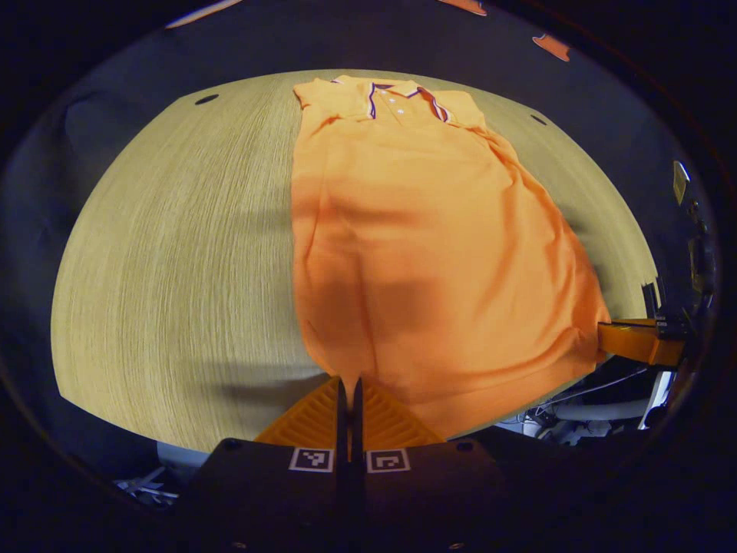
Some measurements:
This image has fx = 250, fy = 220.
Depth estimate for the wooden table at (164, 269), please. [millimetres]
Maybe 161 mm.

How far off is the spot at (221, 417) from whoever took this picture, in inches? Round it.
Somewhere near 5 in.

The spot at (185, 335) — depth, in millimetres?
145 mm.

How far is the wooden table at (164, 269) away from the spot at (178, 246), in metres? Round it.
Approximately 0.03 m.

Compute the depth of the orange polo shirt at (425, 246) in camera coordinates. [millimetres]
Approximately 192 mm.

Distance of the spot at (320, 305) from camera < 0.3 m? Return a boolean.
true

